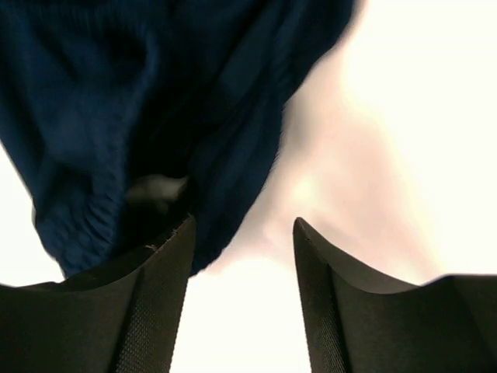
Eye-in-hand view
Prompt: The shorts at 140,116 — how far ahead of the fingertips along the approach axis?
Response: 44 mm

Prompt: Estimate the left/right move needed to align the gripper with the shorts at 140,116.
Response: Left 51 mm

